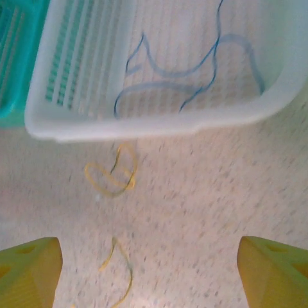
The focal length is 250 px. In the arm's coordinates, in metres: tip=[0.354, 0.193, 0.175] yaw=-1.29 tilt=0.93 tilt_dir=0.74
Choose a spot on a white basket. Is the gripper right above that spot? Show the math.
White basket: at (131, 125)
Spot straight below the gripper: (241, 246)
Offset right in the image ≈ -0.046 m
Offset up in the image ≈ 0.086 m
Image right, in the arm's axes = (cos(yaw), sin(yaw)) = (cos(-1.29), sin(-1.29)) = (0.277, -0.961)
Image up, in the arm's axes = (-sin(yaw), cos(yaw)) = (0.961, 0.277)
Move = offset right × image right + offset up × image up = -0.046 × (0.277, -0.961) + 0.086 × (0.961, 0.277) = (0.070, 0.068) m
Target = tip + move = (0.354, 0.193) + (0.070, 0.068) = (0.424, 0.261) m
Distance to move = √(0.070² + 0.068²) = 0.098 m
Lined up (within 0.02 m)? 0.098 ≥ 0.02, so no
